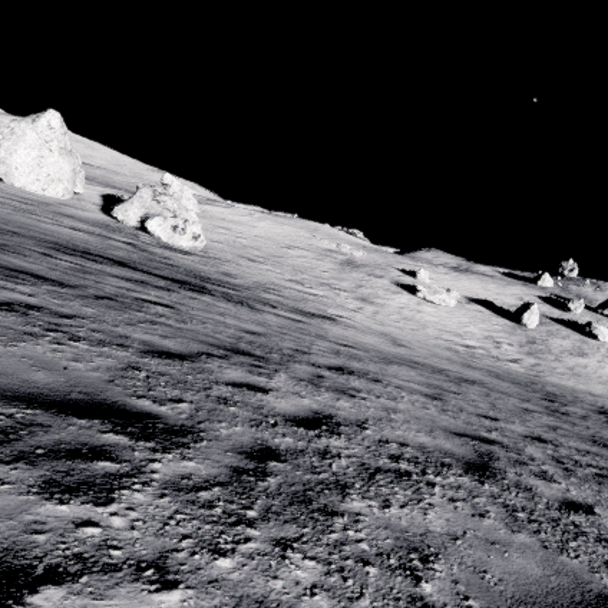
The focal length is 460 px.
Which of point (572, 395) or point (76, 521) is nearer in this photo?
point (76, 521)

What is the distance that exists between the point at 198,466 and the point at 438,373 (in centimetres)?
1205

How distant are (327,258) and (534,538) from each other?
122 ft

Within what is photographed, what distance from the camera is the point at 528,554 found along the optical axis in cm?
350

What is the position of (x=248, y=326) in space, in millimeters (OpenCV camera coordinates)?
(-1300, 556, 10914)

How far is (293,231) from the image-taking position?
4806cm

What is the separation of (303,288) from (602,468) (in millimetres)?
21310

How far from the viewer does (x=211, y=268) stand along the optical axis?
2220 cm

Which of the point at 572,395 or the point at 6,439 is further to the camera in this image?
the point at 572,395

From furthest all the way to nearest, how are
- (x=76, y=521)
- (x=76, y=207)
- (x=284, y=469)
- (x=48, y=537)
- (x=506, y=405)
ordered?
1. (x=76, y=207)
2. (x=506, y=405)
3. (x=284, y=469)
4. (x=76, y=521)
5. (x=48, y=537)

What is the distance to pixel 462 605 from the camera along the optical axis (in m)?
2.53

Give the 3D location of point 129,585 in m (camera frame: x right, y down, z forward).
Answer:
(-0.73, 1.19, 1.90)

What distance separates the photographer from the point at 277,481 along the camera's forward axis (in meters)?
3.35

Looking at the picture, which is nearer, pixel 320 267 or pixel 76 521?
pixel 76 521

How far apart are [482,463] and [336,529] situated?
3.50 metres

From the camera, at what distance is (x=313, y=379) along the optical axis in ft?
24.4

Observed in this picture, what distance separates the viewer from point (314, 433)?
4.76 m

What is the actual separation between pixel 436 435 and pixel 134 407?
4.30 meters

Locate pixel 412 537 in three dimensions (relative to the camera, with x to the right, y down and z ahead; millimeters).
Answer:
(771, 1661, 3165)

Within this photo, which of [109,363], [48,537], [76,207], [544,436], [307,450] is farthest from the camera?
[76,207]

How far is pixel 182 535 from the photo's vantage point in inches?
92.5

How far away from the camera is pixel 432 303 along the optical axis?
121 feet

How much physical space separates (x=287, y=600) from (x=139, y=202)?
26.8 m
